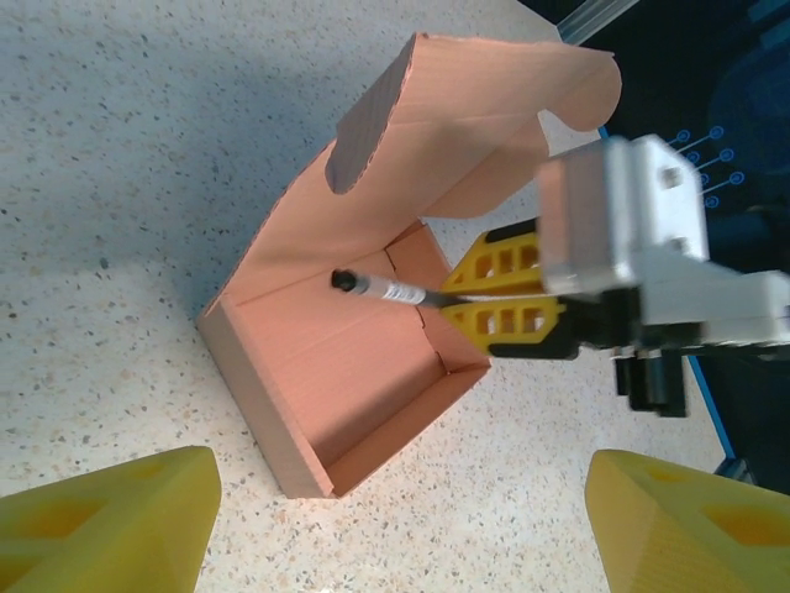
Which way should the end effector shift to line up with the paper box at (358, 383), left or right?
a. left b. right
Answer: a.
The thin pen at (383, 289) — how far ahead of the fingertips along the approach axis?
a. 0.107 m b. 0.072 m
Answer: a.
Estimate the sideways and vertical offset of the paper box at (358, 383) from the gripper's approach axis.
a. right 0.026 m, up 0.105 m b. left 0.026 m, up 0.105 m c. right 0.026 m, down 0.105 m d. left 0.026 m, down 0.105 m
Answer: d.
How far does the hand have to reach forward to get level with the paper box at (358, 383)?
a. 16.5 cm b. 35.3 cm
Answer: a.
